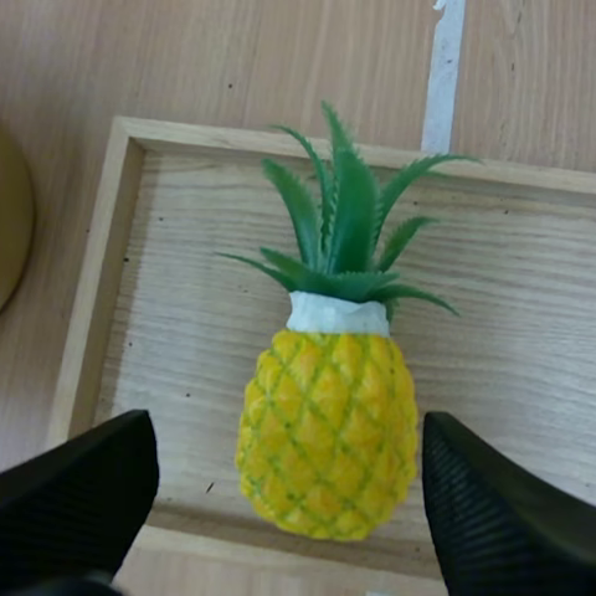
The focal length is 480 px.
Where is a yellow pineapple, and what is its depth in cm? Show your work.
Pixel: (329, 428)
Endpoints: (280, 527), (367, 166)
Apparent size = sqrt((367 - 280)**2 + (527 - 166)**2) = 371 px
Physical size ~ 10.5 cm
Depth = focal length * physical size / apparent size = 480 * 10.5 / 371 = 13.6 cm
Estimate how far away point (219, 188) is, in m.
0.201
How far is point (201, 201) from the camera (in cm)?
20.1
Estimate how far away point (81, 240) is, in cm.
21.2
